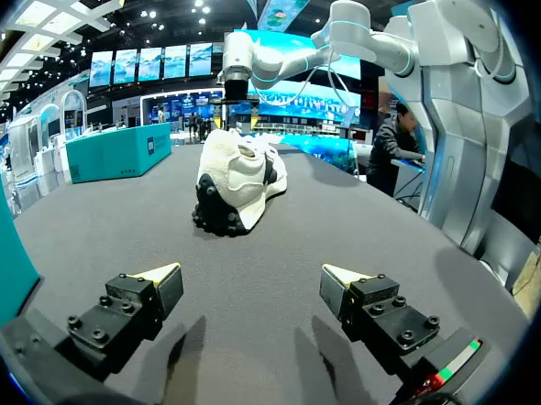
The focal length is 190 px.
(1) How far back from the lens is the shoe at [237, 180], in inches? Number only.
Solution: 9
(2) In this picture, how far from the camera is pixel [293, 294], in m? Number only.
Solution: 0.16
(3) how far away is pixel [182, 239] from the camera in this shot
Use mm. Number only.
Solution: 222
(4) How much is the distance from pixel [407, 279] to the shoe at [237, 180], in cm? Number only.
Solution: 23
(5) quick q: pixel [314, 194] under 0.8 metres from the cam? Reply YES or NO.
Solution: YES
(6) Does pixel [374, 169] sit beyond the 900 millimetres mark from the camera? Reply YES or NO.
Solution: YES
